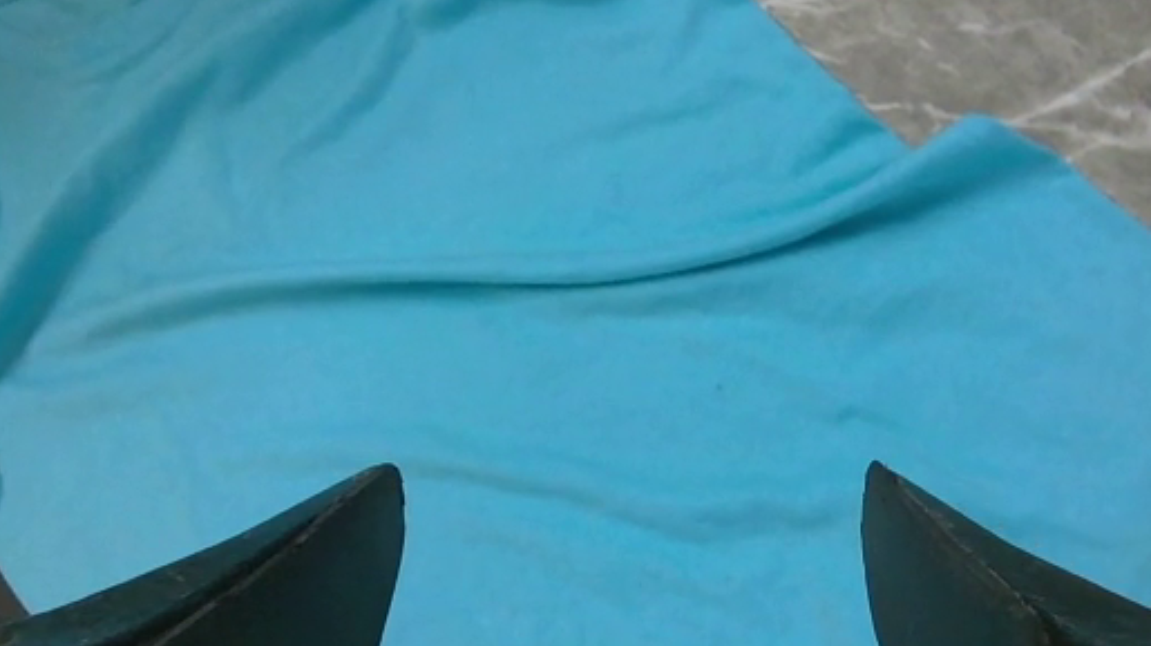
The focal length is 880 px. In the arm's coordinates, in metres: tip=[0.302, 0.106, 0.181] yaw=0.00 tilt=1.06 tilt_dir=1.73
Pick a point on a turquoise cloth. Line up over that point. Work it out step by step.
Turquoise cloth: pixel (405, 157)
Where the gripper would land: (781, 507)
Offset right in the picture ≈ -0.157 m
Offset up in the picture ≈ 0.148 m
Picture right, in the arm's axes = (cos(yaw), sin(yaw)) = (cos(0.00), sin(0.00)) = (1.000, 0.000)
Picture up, in the arm's axes = (-sin(yaw), cos(yaw)) = (0.000, 1.000)
Move = offset right · picture right + offset up · picture up = -0.157 · (1.000, 0.000) + 0.148 · (0.000, 1.000) = (-0.157, 0.148) m
New position = tip + move = (0.302, 0.106) + (-0.157, 0.148) = (0.145, 0.254) m
Distance to move = √((-0.157)² + 0.148²) = 0.216 m
Lined up before the move (within 0.02 m)? 0.216 ≥ 0.02, so no
